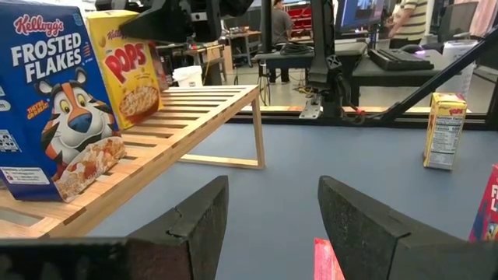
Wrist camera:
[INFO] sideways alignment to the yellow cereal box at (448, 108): 30.5 cm to the right
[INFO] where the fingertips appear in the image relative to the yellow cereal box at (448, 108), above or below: below
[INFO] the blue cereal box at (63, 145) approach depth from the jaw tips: 5.6 cm
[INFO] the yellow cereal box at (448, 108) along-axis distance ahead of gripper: 29.9 cm
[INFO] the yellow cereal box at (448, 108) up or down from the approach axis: down
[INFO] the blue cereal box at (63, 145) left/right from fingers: 13.3 cm to the left
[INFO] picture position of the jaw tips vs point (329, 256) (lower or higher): higher
